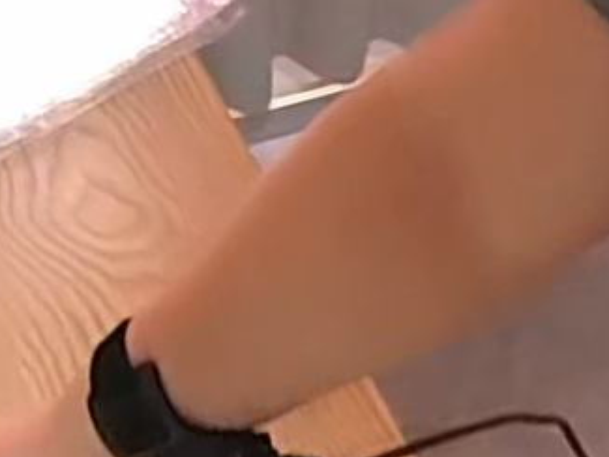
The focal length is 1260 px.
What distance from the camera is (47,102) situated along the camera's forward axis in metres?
0.780

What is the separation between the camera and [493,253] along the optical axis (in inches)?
15.76

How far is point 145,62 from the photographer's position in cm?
80.4

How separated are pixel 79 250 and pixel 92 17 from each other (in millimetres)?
204

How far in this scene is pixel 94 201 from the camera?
0.735m

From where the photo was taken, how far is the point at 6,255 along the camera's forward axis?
704 mm

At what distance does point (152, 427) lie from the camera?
1.550 ft

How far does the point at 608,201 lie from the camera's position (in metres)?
0.378

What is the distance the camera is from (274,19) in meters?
2.023

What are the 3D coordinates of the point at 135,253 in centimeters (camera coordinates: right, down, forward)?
(-9.6, 1.4, 71.6)

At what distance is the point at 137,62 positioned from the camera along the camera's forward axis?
2.628ft

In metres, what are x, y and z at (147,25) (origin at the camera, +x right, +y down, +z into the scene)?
(-0.103, -0.133, 0.818)

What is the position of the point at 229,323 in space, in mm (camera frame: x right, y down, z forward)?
(-26, 33, 440)

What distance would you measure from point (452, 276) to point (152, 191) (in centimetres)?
37.3
